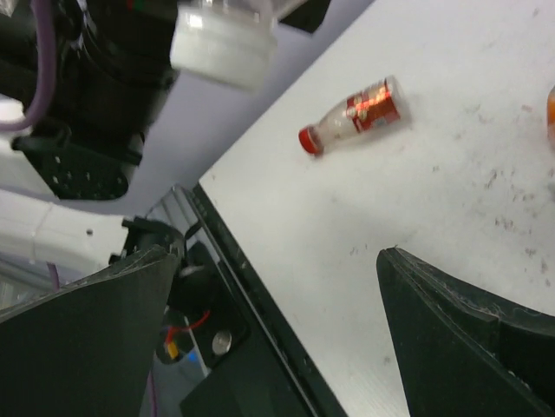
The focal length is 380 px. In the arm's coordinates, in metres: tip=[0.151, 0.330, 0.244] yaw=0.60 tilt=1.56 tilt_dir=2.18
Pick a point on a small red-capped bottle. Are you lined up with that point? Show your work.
Small red-capped bottle: at (355, 113)
Where the gripper would land if lowered straight down: (445, 386)
Offset right in the picture ~ -0.015 m
Offset up in the picture ~ 0.314 m
Picture right, in the arm's axes = (cos(yaw), sin(yaw)) = (cos(0.60), sin(0.60)) = (0.825, 0.565)
Picture up, in the arm's axes = (-sin(yaw), cos(yaw)) = (-0.565, 0.825)
Move = offset right * picture right + offset up * picture up = -0.015 * (0.825, 0.565) + 0.314 * (-0.565, 0.825) = (-0.190, 0.251) m
Goal = tip + move = (0.151, 0.330) + (-0.190, 0.251) = (-0.039, 0.581) m
Distance to move = sqrt((-0.190)**2 + 0.251**2) = 0.315 m
Lined up (within 0.02 m)? 0.315 >= 0.02, so no
